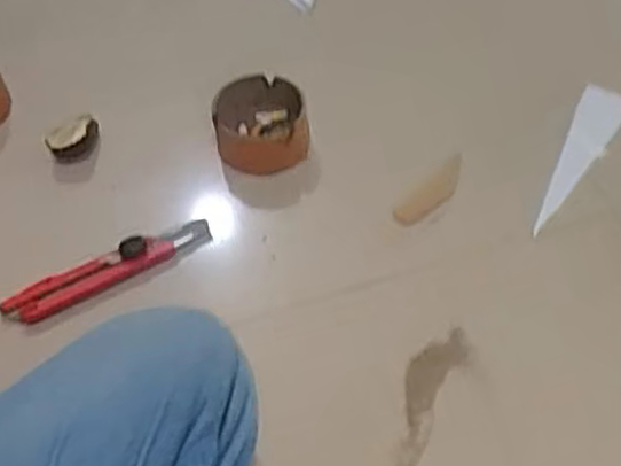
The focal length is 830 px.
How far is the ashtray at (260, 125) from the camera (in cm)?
73.5
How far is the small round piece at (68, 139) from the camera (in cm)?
74.0
